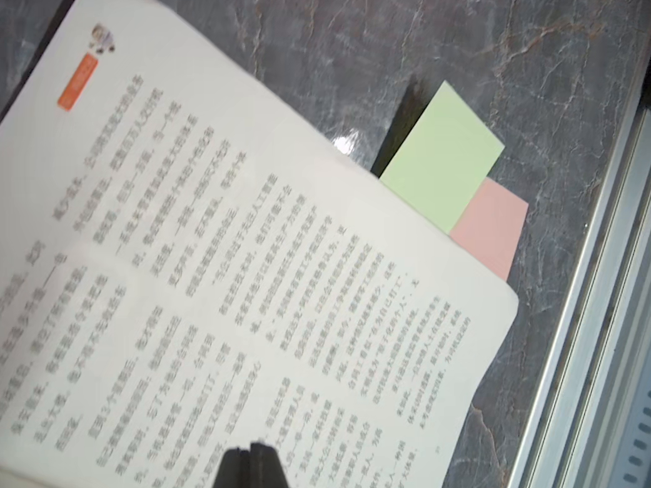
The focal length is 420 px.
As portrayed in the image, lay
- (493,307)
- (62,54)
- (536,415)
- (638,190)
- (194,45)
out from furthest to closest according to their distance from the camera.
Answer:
1. (638,190)
2. (536,415)
3. (493,307)
4. (194,45)
5. (62,54)

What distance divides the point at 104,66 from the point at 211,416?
14.2 cm

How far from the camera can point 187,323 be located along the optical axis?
0.171m

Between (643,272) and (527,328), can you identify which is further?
(643,272)

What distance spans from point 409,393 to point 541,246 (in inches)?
4.70

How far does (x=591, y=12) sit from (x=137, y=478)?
0.348 metres

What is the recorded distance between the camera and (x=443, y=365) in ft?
0.805

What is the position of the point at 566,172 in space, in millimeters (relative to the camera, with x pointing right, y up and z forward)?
(142, 42, 286)

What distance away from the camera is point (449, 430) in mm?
252

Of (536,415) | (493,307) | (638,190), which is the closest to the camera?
(493,307)

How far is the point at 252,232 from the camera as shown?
182 mm

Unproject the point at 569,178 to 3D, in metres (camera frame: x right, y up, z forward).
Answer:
(0.145, 0.039, 0.288)

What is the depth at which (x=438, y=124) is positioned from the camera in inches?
8.65

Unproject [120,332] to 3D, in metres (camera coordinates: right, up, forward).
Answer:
(-0.082, -0.033, 0.157)

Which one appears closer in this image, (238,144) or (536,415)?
(238,144)

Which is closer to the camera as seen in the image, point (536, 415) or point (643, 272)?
point (536, 415)

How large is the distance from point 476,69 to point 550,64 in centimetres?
5.8

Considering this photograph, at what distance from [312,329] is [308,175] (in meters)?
0.067

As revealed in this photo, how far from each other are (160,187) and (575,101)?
256 mm

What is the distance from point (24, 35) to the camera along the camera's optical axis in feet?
0.443

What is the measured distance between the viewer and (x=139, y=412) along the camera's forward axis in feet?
0.535

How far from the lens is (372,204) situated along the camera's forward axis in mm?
211

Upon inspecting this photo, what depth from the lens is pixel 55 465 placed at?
150mm
